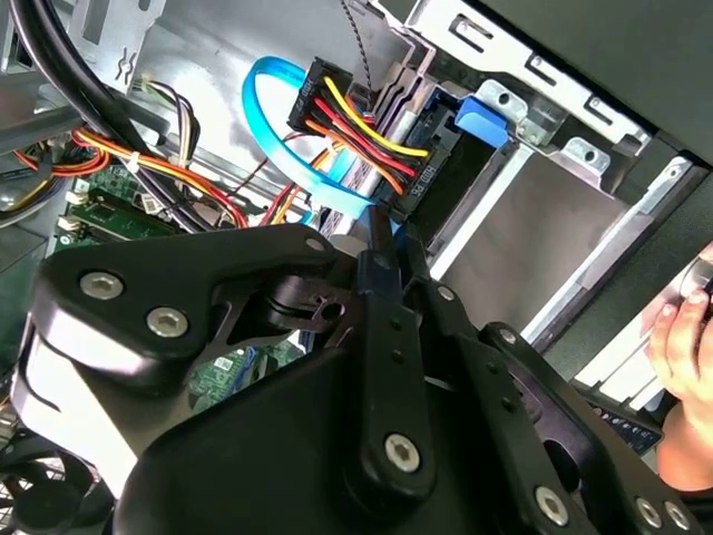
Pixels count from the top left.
longest extent of the blue plastic handle @ x=490, y=112 = 0.018 meters.
